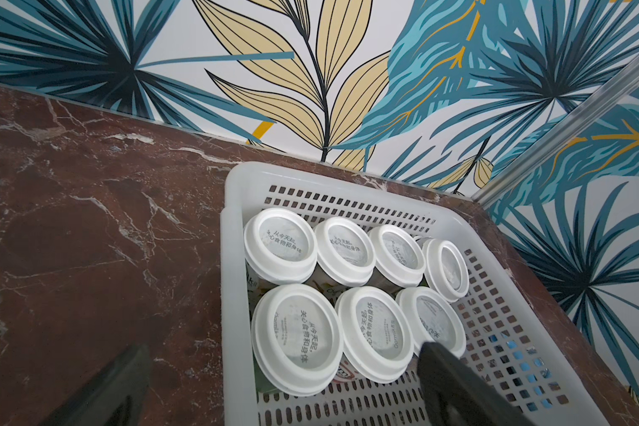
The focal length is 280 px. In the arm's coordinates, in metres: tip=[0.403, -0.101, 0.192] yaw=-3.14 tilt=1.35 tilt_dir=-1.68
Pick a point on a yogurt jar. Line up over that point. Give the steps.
Yogurt jar: pixel (296, 335)
Spot straight below the gripper: (218, 411)
Offset right in the image ≈ 0.058 m
Offset up in the image ≈ 0.056 m
Image right, in the arm's axes = (cos(yaw), sin(yaw)) = (cos(-3.14), sin(-3.14)) = (-1.000, -0.002)
Image up, in the arm's axes = (-sin(yaw), cos(yaw)) = (0.002, -1.000)
Move = offset right * image right + offset up * image up = 0.058 * (-1.000, -0.002) + 0.056 * (0.002, -1.000) = (-0.058, -0.056) m
Goal = tip + move = (0.403, -0.101) + (-0.058, -0.056) = (0.345, -0.157) m
Distance to move = sqrt((-0.058)^2 + (-0.056)^2) = 0.081 m
Lined up before the move (within 0.02 m)? 0.081 >= 0.02, so no
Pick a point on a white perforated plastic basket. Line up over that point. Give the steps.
White perforated plastic basket: pixel (363, 413)
Spot straight below the gripper: (218, 411)
Offset right in the image ≈ 0.166 m
Offset up in the image ≈ 0.036 m
Image right, in the arm's axes = (cos(yaw), sin(yaw)) = (cos(-3.14), sin(-3.14)) = (-1.000, -0.002)
Image up, in the arm's axes = (-sin(yaw), cos(yaw)) = (0.002, -1.000)
Move = offset right * image right + offset up * image up = 0.166 * (-1.000, -0.002) + 0.036 * (0.002, -1.000) = (-0.166, -0.036) m
Goal = tip + move = (0.403, -0.101) + (-0.166, -0.036) = (0.237, -0.137) m
Distance to move = sqrt((-0.166)^2 + (-0.036)^2) = 0.170 m
Lined up before the move (within 0.02 m)? 0.170 >= 0.02, so no
